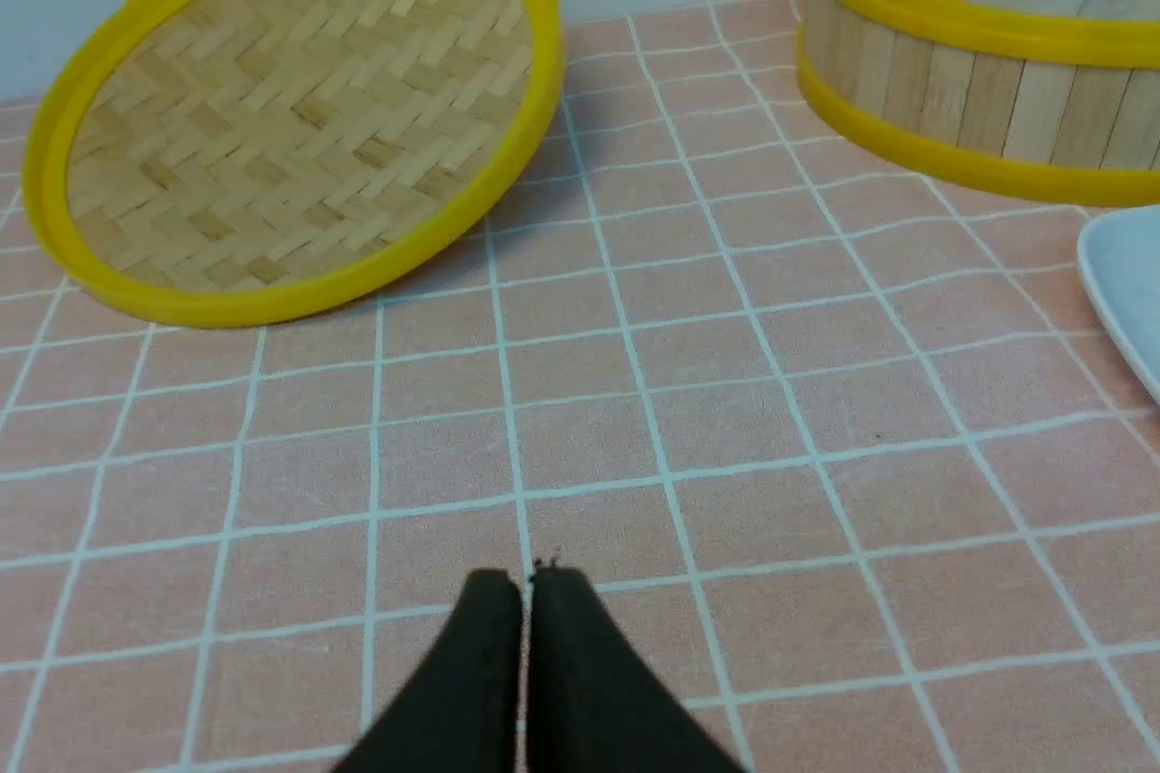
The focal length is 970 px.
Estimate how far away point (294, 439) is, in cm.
33.0
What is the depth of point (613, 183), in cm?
42.2
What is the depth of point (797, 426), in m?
0.307
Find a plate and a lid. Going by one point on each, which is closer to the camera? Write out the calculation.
Plate: at (1137, 290), depth: about 32.3 cm
Lid: at (284, 161), depth: about 42.0 cm
Depths: 32.3 < 42.0
Answer: plate
